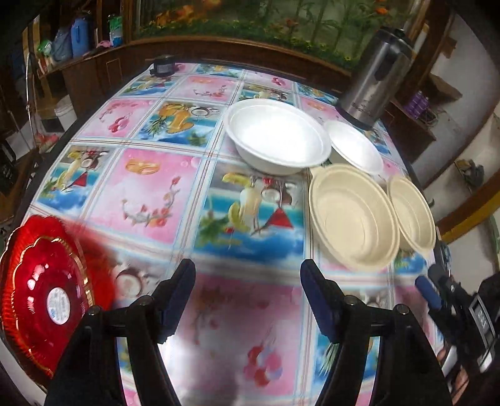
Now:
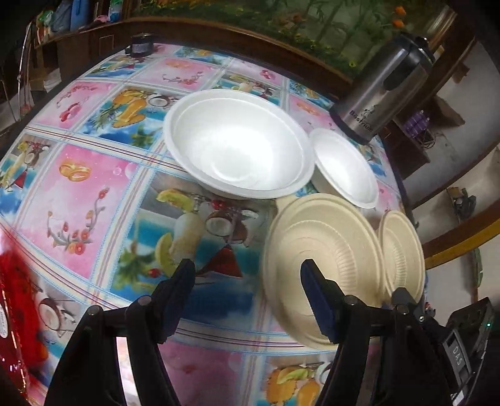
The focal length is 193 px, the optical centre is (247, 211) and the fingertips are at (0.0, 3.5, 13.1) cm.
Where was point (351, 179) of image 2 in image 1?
[361, 156]
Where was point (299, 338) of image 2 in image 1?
[347, 268]
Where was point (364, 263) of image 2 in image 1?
[380, 215]
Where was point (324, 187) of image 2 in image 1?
[340, 162]
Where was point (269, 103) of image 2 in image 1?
[287, 105]
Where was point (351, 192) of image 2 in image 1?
[362, 166]
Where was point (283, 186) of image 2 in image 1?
[311, 162]
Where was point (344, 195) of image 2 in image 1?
[355, 165]
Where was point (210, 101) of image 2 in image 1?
[247, 109]
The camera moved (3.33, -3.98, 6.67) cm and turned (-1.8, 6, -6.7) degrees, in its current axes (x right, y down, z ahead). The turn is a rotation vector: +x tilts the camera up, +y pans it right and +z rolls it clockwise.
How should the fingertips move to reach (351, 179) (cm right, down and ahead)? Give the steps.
Same point in image 1: (361, 156)
Lens distortion: too large to triangulate
Depth by eye ≈ 26.3 cm
Right of the camera ≈ 15.9 cm
Down from the camera ≈ -4.9 cm
Offset = (right, down, depth) - fingertips = (15.9, -4.9, 26.3) - (0.0, 3.5, 13.1) = (15.9, -8.4, 13.2) cm
Between the fingers? no
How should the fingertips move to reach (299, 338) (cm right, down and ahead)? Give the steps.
Same point in image 1: (347, 268)
Lens distortion: too large to triangulate
Depth by eye ≈ 11.3 cm
Right of the camera ≈ 3.7 cm
Down from the camera ≈ 9.1 cm
Offset = (right, down, depth) - fingertips = (3.7, 9.1, 11.3) - (0.0, 3.5, 13.1) = (3.7, 5.6, -1.8) cm
Between the fingers? no
